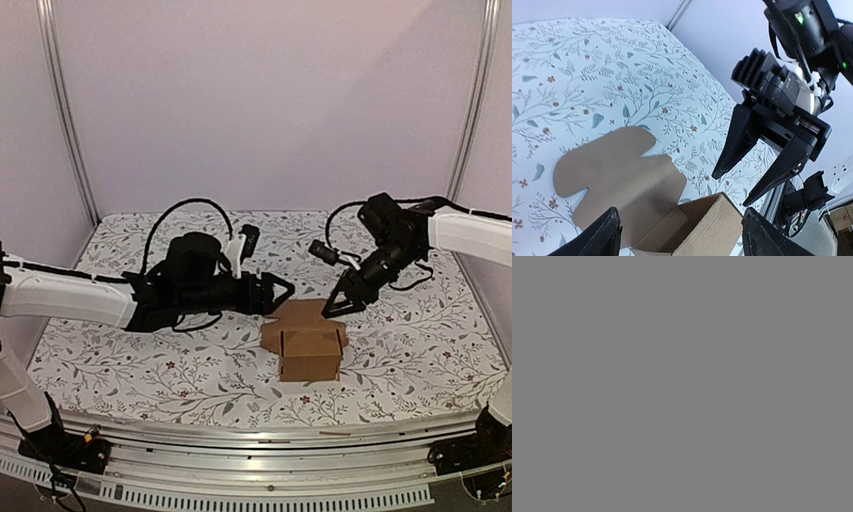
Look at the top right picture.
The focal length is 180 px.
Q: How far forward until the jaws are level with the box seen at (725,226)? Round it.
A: 0.06 meters
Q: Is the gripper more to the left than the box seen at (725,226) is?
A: Yes
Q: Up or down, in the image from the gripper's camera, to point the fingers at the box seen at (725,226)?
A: Down
